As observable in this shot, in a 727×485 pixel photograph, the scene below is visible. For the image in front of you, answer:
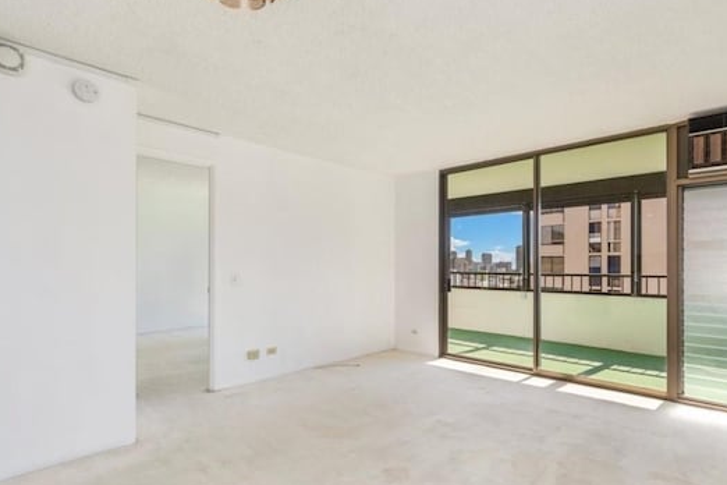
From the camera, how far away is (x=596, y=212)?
5292 mm

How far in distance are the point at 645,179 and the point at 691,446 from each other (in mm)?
3236

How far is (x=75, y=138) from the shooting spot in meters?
2.71

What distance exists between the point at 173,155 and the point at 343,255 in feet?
7.47

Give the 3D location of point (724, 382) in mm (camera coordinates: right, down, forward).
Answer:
(3130, 1211, 3236)

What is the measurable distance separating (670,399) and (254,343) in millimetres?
4047

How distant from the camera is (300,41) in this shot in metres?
2.33

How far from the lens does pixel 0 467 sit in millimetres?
2386

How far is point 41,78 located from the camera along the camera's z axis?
2.62 metres

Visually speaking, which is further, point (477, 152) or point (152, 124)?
point (477, 152)

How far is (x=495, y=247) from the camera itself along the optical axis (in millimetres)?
5865

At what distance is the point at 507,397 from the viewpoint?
11.9 feet

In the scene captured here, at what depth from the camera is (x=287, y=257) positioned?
4636 millimetres

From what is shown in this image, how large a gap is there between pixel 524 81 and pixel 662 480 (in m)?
2.61

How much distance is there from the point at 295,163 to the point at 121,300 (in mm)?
2471

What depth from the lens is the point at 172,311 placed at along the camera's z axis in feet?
25.4

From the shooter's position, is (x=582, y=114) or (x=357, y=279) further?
(x=357, y=279)

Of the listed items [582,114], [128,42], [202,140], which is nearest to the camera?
[128,42]

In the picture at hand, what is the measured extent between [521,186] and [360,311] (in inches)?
109

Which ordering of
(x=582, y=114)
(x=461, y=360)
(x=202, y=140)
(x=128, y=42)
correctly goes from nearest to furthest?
(x=128, y=42) < (x=582, y=114) < (x=202, y=140) < (x=461, y=360)

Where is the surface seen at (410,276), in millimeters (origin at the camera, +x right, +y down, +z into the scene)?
(683, 494, 5700)

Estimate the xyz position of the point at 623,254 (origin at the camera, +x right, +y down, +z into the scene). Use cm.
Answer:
(336, 15, 497)

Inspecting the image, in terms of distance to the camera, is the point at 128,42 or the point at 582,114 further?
the point at 582,114
